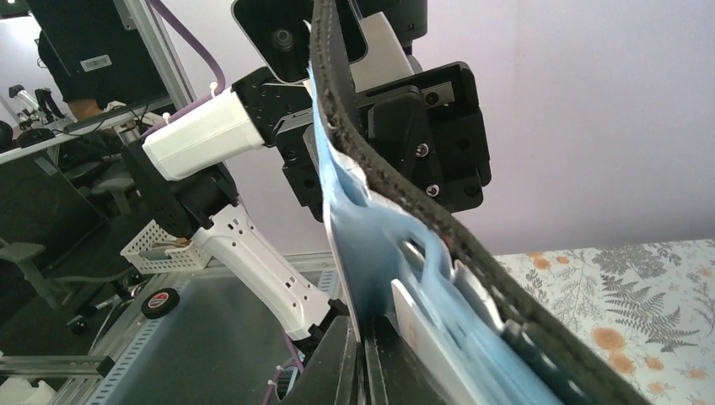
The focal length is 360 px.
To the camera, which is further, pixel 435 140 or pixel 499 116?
pixel 499 116

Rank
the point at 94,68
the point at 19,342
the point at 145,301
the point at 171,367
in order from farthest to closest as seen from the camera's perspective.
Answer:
1. the point at 19,342
2. the point at 145,301
3. the point at 94,68
4. the point at 171,367

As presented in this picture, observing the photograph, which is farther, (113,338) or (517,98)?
(113,338)

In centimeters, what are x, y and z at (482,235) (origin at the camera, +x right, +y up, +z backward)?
(25.9, -6.3, -75.8)

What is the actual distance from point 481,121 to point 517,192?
1.882 ft

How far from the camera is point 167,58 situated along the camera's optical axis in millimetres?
628

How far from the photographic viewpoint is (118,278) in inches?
64.93

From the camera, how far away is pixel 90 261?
1.703 meters

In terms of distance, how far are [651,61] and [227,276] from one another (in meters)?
0.903

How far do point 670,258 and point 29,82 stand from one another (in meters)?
3.741

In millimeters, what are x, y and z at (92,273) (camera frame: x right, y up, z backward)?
(-1196, -305, -1606)

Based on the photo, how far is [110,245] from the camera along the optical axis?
70.42 inches

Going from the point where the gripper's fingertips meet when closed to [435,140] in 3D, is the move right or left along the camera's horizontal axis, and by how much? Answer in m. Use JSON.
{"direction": "right", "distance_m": 0.036}

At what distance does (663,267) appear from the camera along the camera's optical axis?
61.7 centimetres

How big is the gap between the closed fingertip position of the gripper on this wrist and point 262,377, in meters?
0.592

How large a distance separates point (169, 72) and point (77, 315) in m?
1.807

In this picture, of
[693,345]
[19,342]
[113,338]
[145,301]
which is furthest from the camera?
[19,342]

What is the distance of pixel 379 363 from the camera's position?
6.7cm

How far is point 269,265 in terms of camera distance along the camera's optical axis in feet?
1.519

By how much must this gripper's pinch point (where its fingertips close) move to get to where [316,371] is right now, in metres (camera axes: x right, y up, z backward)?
(-0.009, 0.005, 0.032)

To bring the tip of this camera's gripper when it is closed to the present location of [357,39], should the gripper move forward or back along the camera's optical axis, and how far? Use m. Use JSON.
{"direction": "forward", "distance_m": 0.056}

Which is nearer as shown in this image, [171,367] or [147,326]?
[171,367]

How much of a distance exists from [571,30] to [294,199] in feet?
1.866

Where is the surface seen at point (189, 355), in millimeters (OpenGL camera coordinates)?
(-320, -283, -678)

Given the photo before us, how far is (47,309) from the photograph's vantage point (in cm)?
196.5

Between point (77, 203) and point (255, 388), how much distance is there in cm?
197.4

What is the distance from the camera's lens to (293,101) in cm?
25.7
